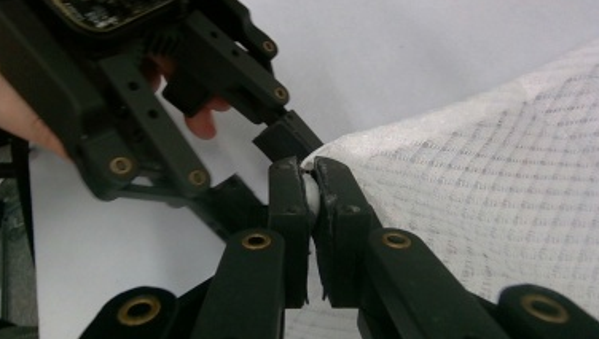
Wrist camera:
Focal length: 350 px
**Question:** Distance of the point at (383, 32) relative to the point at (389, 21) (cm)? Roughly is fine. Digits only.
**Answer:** 1

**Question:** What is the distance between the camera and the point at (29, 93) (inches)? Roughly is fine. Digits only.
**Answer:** 4

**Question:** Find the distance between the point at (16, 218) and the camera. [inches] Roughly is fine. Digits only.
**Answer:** 45

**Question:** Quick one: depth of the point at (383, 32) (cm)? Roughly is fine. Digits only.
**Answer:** 21

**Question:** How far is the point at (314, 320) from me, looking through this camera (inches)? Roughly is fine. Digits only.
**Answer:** 6

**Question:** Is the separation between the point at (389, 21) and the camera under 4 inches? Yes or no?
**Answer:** no

